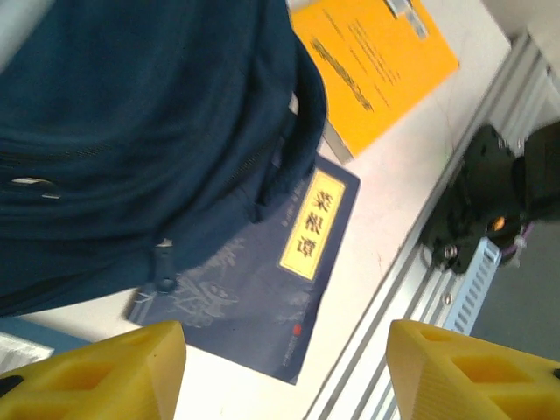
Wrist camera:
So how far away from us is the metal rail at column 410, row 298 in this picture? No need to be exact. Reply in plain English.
The depth of the metal rail at column 410, row 298 is 34 cm.
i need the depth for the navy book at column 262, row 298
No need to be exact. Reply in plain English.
The distance between the lens and the navy book at column 262, row 298 is 26 cm.
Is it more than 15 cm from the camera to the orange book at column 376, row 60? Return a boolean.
true
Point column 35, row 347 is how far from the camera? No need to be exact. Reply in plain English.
Measured from the camera, point column 35, row 347 is 20 cm away.
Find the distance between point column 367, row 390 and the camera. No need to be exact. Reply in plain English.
The camera depth at point column 367, row 390 is 31 cm.
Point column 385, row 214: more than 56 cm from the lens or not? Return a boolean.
false
